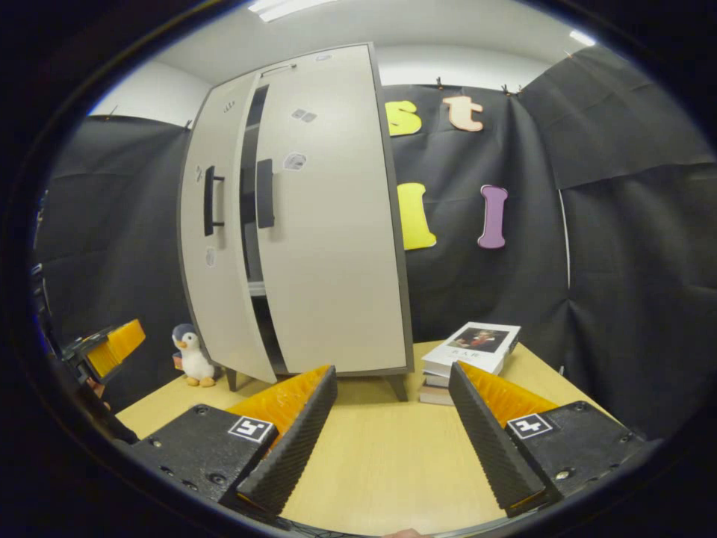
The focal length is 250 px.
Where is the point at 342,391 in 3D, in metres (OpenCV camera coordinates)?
(-0.049, 0.348, 0.528)

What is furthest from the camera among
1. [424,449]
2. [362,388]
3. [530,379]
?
[362,388]

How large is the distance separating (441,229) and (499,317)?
0.498 m

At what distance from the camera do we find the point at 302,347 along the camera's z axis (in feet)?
1.437

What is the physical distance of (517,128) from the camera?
76.4 centimetres

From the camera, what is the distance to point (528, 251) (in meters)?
0.817

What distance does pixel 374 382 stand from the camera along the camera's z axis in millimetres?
561

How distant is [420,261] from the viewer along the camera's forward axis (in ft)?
2.880

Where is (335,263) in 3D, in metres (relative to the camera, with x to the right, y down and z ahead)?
(-0.040, -0.011, 0.413)

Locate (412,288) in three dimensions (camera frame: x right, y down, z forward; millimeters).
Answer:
(206, 82, 891)

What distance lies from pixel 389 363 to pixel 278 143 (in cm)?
54.4

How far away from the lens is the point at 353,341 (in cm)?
43.4

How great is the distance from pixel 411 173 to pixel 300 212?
2.052ft

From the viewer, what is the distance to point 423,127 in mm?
854

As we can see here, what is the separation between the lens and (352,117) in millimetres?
384

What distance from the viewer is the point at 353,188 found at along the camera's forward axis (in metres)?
0.400

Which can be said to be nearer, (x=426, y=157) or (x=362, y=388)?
(x=362, y=388)

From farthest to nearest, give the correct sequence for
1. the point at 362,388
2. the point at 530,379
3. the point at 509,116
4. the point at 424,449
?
the point at 509,116 → the point at 362,388 → the point at 530,379 → the point at 424,449

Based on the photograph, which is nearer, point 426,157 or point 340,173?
point 340,173

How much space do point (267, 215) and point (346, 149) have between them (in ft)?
0.654

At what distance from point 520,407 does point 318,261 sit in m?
0.379

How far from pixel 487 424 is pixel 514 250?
975 mm

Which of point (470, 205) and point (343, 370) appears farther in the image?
point (470, 205)
